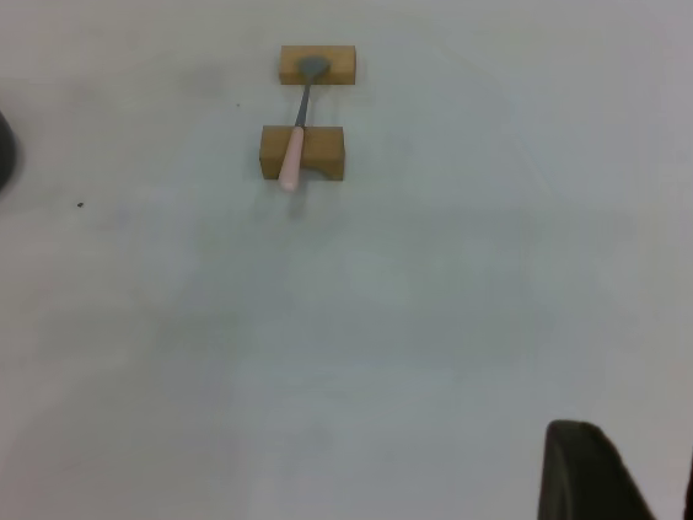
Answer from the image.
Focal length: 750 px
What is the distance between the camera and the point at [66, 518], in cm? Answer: Roughly 45.8 centimeters from the viewpoint.
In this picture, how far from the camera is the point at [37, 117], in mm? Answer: Looks like 612 millimeters.
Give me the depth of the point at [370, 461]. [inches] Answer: Estimated at 18.5 inches.
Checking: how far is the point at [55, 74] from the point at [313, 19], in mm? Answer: 224 millimeters or so.
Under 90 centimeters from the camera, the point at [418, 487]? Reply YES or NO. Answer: YES
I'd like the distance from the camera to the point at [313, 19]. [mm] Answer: It's roughly 661 millimeters from the lens.
